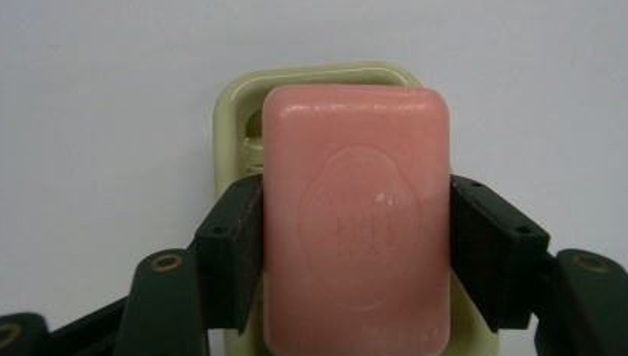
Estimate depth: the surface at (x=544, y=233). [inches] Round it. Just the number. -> 3
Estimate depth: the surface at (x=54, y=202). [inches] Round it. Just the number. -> 6
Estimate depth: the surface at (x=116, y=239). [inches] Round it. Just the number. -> 5
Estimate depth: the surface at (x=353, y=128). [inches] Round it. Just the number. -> 3
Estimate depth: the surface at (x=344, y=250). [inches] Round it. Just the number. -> 3
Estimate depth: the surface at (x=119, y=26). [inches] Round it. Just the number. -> 7
